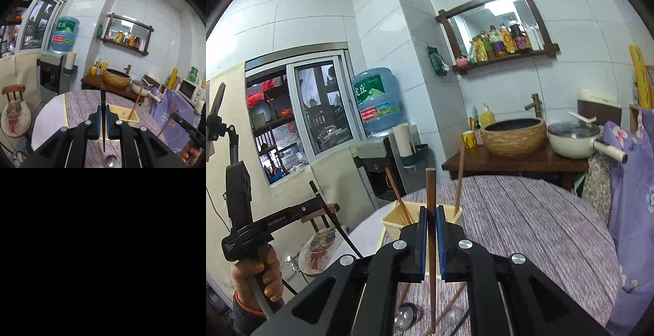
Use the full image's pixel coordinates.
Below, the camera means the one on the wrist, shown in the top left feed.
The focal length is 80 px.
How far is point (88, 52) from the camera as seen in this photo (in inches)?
32.50

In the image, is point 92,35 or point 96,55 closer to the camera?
point 92,35

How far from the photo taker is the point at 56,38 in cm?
56.9

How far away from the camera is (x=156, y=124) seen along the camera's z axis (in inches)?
17.97

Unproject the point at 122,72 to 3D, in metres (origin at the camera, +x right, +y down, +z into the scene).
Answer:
(0.278, -0.206, 1.131)

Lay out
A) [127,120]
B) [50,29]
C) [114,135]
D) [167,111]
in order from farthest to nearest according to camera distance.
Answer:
[167,111] > [50,29] > [127,120] > [114,135]

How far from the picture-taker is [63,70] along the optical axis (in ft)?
2.34

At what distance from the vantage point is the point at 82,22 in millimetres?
687

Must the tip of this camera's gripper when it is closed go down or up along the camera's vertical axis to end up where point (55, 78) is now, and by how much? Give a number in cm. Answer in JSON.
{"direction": "up", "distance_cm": 11.6}

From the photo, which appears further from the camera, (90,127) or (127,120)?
(127,120)

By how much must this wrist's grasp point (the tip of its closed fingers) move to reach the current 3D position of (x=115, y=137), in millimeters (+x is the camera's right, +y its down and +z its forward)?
(13, 15, -66)

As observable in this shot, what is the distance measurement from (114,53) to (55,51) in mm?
854

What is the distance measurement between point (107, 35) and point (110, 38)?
0.299 ft

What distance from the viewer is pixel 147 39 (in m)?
0.94

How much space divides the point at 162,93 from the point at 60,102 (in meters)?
1.47

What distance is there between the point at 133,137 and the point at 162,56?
4.860 feet

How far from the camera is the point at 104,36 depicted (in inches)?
39.74

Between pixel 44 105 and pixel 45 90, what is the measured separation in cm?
26.6

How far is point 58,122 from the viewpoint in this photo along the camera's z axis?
0.30 meters

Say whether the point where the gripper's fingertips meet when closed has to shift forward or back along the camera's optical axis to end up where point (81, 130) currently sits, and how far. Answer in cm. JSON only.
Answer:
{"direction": "back", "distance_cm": 6.6}

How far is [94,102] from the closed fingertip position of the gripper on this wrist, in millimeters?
419

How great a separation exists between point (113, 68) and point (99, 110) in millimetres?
1188

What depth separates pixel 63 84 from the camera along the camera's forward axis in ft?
2.68

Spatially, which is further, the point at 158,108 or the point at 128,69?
the point at 128,69

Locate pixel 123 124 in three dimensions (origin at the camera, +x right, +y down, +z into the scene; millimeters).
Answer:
(21, 39, 74)

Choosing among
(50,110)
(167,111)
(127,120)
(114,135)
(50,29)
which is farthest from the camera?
(167,111)

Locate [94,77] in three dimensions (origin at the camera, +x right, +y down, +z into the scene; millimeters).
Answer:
(-122, -128, 1048)
